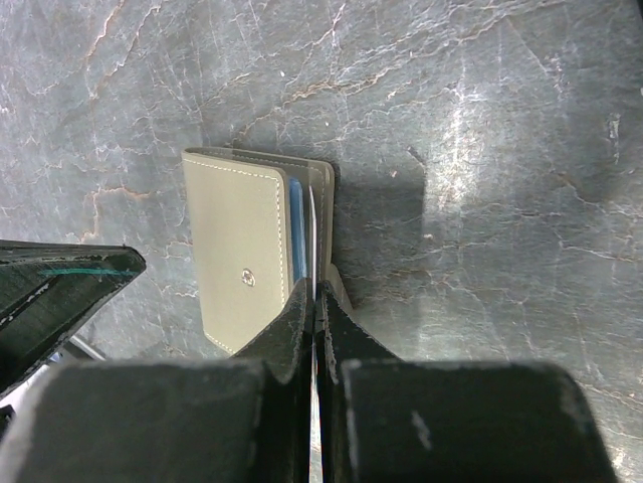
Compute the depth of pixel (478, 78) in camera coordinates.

Looks like 0.119m.

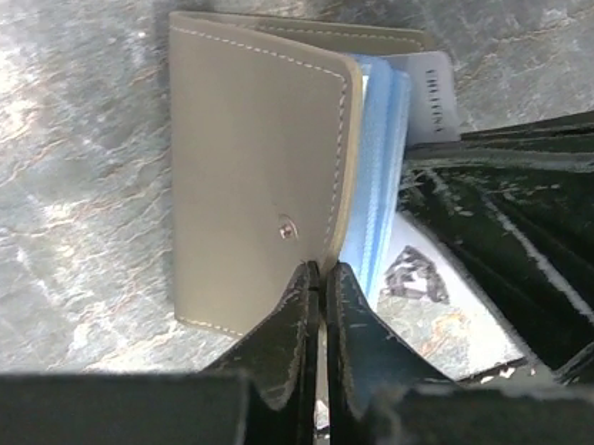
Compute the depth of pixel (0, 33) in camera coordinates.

Looks like 0.156m.

